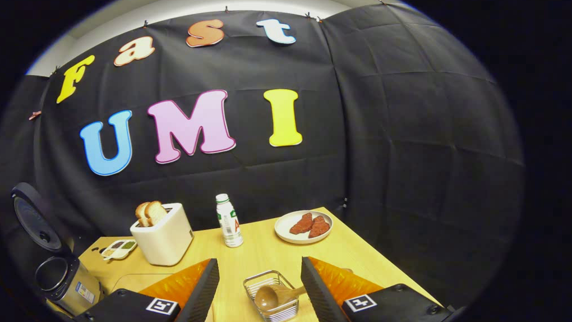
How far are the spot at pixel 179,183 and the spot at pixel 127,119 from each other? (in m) 0.428 m.
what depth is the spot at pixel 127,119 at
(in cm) 54.3 cm.
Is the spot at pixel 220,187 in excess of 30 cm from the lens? Yes.
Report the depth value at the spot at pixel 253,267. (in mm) 403 mm.
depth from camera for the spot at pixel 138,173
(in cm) 58.3 cm.
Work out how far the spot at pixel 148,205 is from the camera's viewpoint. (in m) 0.408 m.
